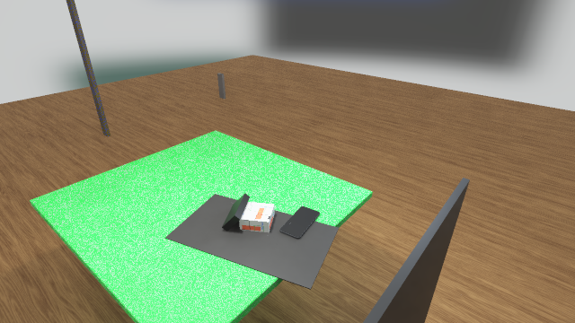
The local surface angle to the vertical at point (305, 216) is 90°.
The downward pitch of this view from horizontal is 28°.
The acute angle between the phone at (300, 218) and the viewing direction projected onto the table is 30°.
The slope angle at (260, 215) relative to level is 0°.
